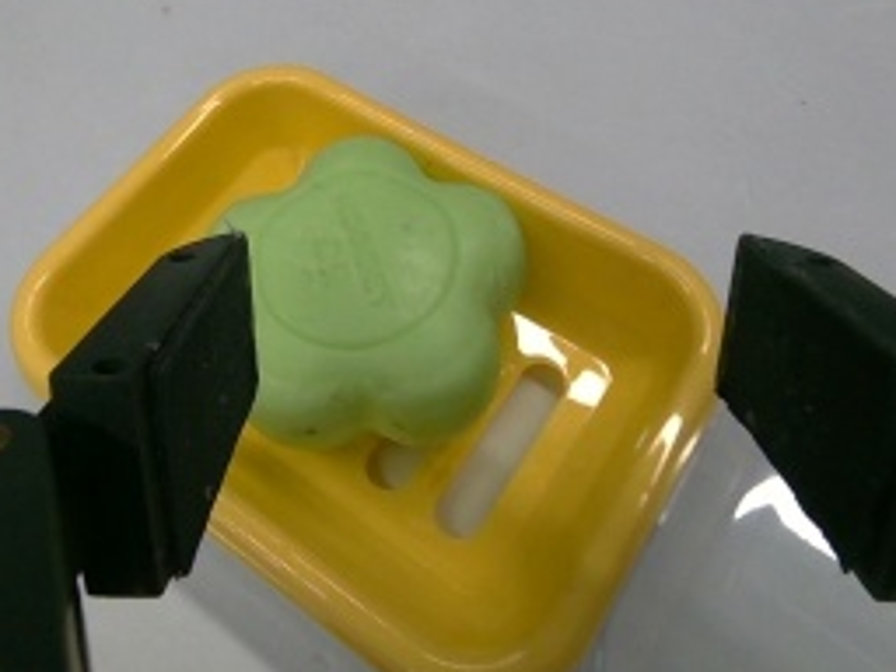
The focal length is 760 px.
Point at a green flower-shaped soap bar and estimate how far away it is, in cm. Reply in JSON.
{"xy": [390, 260], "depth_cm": 14.2}
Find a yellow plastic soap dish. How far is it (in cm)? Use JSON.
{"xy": [453, 547], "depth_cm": 15.4}
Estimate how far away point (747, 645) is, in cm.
14.8
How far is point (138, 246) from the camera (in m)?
0.174
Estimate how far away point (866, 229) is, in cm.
19.3
